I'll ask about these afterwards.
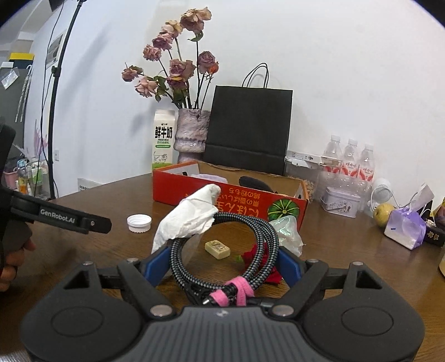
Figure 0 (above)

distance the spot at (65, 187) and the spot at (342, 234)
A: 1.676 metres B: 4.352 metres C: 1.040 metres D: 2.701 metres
A: 1.676 metres

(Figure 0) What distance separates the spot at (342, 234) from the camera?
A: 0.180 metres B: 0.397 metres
B: 0.397 metres

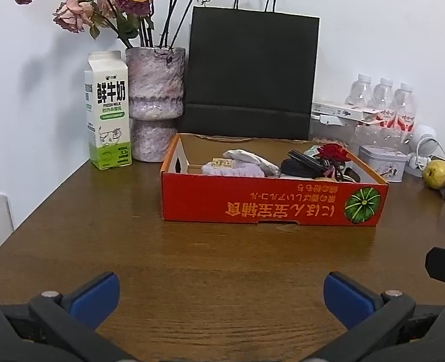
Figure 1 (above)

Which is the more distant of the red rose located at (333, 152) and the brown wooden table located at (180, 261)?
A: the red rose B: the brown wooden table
A: the red rose

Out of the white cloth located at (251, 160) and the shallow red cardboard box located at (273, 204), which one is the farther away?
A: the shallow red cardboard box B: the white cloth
B: the white cloth

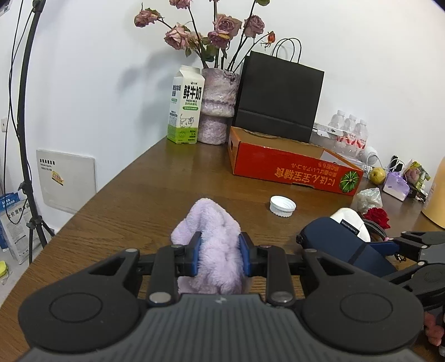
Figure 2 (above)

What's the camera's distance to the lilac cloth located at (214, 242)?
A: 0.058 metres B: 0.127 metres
B: 0.127 metres

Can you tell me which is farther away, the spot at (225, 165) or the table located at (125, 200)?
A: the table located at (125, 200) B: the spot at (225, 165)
B: the spot at (225, 165)

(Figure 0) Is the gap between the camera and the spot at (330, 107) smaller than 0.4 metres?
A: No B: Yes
A: No

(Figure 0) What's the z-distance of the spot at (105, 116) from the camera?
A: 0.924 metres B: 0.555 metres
A: 0.924 metres

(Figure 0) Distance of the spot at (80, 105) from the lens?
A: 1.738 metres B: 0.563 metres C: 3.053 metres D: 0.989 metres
D: 0.989 metres

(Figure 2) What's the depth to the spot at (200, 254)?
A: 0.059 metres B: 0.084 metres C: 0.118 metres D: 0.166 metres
C: 0.118 metres

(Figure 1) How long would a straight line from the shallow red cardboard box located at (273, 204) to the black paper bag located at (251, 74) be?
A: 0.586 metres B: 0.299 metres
B: 0.299 metres

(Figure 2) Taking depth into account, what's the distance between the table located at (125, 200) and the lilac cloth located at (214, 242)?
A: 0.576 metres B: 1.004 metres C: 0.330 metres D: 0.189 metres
D: 0.189 metres

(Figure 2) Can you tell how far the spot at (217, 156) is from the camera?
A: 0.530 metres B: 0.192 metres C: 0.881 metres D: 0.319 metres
A: 0.530 metres

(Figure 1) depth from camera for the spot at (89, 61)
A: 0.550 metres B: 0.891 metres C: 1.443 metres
A: 0.550 metres

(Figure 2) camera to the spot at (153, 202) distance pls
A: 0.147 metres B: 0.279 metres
B: 0.279 metres

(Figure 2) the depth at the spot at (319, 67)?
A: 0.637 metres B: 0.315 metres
A: 0.637 metres

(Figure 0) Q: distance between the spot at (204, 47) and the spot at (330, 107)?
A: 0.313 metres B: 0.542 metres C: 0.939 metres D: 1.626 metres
B: 0.542 metres

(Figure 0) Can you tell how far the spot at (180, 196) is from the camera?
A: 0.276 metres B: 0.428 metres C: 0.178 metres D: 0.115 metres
B: 0.428 metres

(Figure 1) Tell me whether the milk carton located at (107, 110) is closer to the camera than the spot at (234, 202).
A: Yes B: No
B: No

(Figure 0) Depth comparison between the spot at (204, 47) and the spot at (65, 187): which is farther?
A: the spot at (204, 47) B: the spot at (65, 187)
B: the spot at (65, 187)

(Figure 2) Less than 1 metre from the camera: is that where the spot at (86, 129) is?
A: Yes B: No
A: Yes

